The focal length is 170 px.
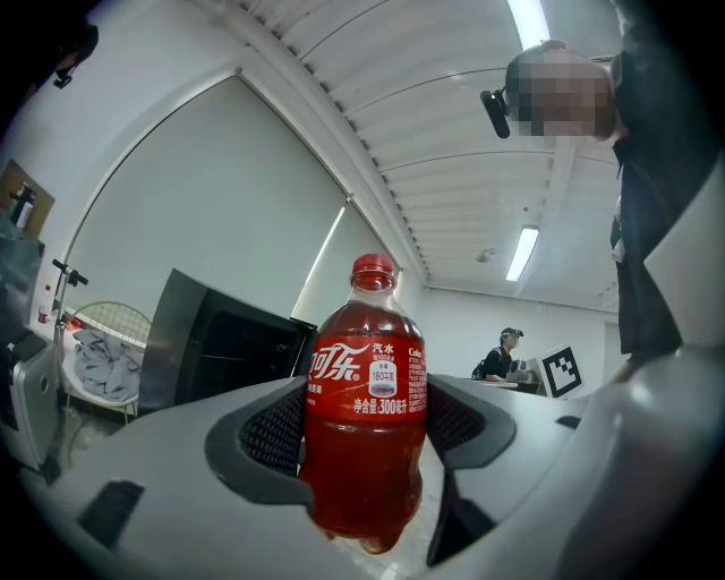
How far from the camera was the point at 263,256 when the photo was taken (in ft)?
4.120

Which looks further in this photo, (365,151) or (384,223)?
(384,223)

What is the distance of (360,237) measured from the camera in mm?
2188

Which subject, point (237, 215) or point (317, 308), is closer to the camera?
point (237, 215)

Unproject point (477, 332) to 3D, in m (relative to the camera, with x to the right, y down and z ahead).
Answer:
(2.439, 0.886, 3.158)

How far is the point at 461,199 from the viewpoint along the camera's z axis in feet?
5.828

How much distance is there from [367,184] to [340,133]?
651 millimetres

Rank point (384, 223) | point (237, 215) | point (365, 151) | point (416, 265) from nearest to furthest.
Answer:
1. point (237, 215)
2. point (365, 151)
3. point (384, 223)
4. point (416, 265)

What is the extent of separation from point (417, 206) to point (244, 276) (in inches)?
87.08

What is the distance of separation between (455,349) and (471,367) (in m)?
0.503

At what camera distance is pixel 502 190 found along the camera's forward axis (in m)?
1.416

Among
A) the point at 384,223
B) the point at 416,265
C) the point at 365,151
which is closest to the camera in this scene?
the point at 365,151

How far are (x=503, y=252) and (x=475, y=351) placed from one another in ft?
6.755

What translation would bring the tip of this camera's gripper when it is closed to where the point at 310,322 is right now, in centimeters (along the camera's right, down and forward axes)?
(-53.6, 27.6, 160.5)

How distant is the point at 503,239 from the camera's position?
2023mm

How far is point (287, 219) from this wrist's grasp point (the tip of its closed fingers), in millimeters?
1578

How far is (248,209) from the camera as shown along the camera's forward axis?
1.096 meters

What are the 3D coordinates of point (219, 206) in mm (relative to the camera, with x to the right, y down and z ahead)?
(-1002, -591, 923)

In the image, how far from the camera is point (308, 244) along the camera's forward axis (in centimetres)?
158.4

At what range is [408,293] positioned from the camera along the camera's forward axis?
3.365 meters

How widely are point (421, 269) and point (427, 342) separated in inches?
63.91

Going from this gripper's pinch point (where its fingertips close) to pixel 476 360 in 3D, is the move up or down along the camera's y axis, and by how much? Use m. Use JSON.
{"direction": "down", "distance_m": 1.392}

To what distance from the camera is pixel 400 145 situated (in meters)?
1.435

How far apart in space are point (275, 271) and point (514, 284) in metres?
4.089

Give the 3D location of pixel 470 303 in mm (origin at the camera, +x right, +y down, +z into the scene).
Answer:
(2413, 276, 3417)

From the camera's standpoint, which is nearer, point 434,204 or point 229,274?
point 229,274

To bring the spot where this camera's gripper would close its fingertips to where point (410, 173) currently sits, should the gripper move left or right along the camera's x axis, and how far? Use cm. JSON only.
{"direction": "right", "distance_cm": 55.9}
